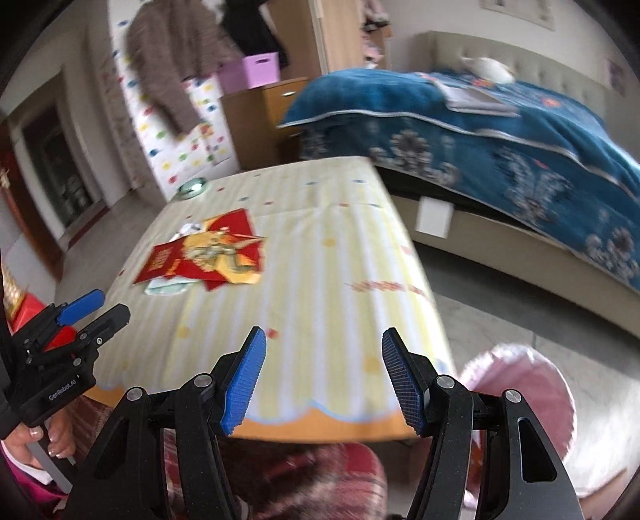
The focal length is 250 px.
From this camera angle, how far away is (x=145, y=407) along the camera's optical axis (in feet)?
0.183

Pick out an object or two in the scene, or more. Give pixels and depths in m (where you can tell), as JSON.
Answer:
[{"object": "small round greenish dish", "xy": [193, 186], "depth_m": 0.447}, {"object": "pink bag", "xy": [523, 384]}, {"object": "pale green scrap", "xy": [167, 287], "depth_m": 0.266}]

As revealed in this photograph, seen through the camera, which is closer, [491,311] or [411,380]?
[411,380]

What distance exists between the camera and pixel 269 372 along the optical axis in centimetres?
18.4

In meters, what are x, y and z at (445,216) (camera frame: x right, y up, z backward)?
(0.305, 0.140, -0.551)

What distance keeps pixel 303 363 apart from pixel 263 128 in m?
1.474

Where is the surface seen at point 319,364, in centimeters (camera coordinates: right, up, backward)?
(-0.3, -7.2, -18.5)

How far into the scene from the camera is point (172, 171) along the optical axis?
4.029 feet

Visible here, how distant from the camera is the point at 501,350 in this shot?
295 millimetres

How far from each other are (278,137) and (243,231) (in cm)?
126.1

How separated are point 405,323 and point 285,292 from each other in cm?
11.7

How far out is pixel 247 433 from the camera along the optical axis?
0.504 feet

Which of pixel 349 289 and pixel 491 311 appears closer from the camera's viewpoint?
pixel 349 289

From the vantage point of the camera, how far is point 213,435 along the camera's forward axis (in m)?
0.054

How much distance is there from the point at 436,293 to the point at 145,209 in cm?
210.2

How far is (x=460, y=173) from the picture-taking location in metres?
0.447

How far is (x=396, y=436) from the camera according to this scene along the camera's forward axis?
5.63 inches

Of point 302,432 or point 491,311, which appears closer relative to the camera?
point 302,432
